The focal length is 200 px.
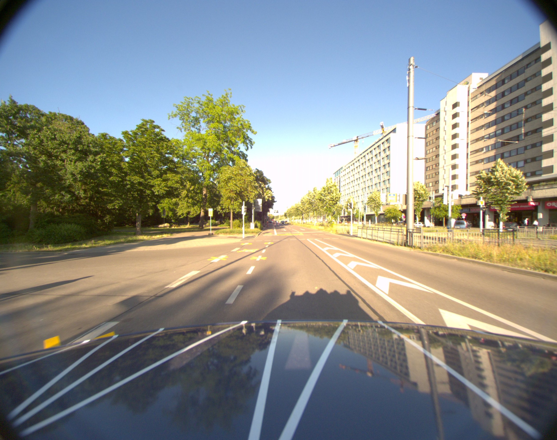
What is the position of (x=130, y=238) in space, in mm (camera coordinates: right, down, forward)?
(-13512, 1465, 17788)

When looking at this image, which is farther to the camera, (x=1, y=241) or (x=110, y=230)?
(x=110, y=230)

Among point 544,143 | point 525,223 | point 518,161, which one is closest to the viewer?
point 525,223

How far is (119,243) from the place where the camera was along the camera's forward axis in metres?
15.1

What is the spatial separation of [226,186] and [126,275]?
60.2 feet

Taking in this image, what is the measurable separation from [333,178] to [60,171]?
27.0 metres

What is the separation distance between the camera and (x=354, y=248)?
11133 mm

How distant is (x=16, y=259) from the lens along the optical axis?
30.8ft

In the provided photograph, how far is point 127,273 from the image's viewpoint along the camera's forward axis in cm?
636

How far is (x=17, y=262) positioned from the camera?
28.2 feet

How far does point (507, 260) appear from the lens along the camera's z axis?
6.22 m

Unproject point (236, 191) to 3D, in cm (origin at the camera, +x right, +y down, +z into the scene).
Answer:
(-516, -373, 2367)

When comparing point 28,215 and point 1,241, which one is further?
point 28,215

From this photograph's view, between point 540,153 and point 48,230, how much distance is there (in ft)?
237

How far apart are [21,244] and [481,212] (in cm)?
6933

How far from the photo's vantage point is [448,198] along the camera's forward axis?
12.0m

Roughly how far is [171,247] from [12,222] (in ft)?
42.1

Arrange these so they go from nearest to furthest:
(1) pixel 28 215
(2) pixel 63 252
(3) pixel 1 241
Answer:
(2) pixel 63 252, (3) pixel 1 241, (1) pixel 28 215

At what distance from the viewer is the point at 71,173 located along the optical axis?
1353cm

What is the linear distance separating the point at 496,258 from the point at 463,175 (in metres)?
63.8

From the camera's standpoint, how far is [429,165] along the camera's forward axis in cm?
6454

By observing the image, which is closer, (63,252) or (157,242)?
(63,252)

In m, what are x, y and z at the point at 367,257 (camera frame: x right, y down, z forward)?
(3.81, 1.54, 8.51)
